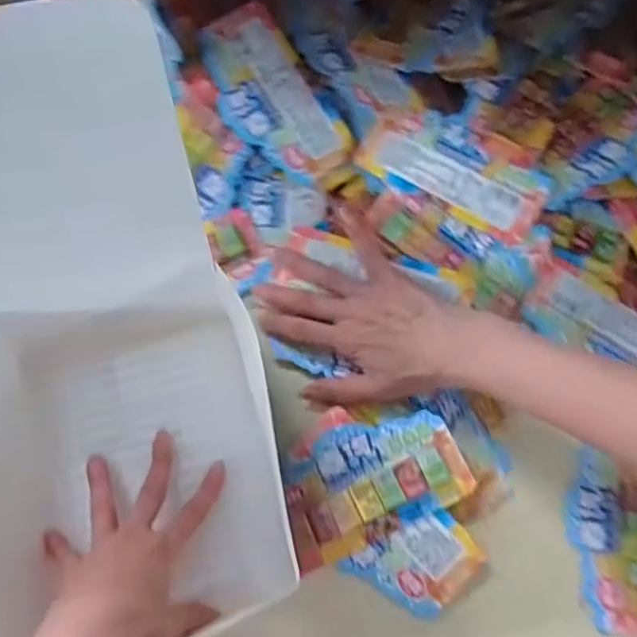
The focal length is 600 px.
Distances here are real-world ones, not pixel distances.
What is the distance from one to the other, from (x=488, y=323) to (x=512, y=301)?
7.7 centimetres

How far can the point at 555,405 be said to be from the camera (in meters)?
0.373

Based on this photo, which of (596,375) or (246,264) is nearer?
(596,375)

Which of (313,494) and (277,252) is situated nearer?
(313,494)

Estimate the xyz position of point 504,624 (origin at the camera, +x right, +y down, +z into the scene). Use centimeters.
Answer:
(14.0, 23.0, 45.3)

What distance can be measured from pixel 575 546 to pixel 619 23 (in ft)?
1.380

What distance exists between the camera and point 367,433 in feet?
1.437

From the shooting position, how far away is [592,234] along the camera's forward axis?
0.486m

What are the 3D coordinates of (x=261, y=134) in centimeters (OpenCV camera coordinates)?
(-4.5, -14.6, 48.1)

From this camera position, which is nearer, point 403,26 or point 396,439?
point 396,439

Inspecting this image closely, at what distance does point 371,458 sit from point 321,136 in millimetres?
257

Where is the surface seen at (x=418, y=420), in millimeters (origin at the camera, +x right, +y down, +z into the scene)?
(73, 74, 437)

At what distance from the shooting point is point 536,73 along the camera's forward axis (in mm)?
496

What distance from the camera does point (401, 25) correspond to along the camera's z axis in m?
0.478

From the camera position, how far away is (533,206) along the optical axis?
46.9 centimetres

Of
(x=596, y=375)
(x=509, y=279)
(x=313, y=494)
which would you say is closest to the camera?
(x=596, y=375)

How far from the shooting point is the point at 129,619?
0.301 m

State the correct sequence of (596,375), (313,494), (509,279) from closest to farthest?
(596,375) < (313,494) < (509,279)

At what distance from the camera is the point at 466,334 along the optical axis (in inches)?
15.98

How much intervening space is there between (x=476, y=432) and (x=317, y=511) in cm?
13.4

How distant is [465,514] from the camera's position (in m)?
0.438

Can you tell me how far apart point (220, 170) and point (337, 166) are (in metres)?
0.096

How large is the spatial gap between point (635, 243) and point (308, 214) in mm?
268
